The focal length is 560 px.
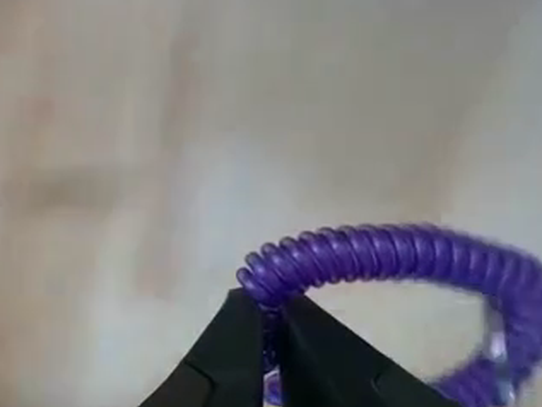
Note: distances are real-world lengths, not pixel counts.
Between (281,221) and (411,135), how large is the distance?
1.75 inches

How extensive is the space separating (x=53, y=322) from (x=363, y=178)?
0.384 feet

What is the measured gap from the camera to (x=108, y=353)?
0.191 metres

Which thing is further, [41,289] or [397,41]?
[41,289]

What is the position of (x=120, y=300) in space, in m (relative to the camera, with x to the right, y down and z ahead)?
(-0.051, 0.033, 0.183)

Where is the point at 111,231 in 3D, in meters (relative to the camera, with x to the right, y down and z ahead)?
(-0.051, 0.009, 0.174)

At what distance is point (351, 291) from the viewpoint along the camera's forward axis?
17.7cm

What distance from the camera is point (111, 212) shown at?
172 millimetres

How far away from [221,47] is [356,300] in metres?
0.088

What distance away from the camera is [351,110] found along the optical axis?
0.157 m

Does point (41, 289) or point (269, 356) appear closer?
point (269, 356)

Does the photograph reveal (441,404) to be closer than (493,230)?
Yes

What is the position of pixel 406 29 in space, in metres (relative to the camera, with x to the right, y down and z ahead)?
(0.034, -0.045, 0.149)

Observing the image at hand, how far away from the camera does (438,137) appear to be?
15.8 cm

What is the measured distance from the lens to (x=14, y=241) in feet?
0.583

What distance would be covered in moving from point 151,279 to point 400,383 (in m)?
0.124

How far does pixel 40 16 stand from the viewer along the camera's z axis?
15.2 centimetres

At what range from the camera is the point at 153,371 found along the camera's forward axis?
19.3 centimetres

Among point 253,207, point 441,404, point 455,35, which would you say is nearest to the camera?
point 441,404

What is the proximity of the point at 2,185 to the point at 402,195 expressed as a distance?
0.408 feet

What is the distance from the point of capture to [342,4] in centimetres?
14.7

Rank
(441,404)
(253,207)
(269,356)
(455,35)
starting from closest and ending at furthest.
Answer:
(441,404)
(269,356)
(455,35)
(253,207)

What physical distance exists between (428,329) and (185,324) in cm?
7.9
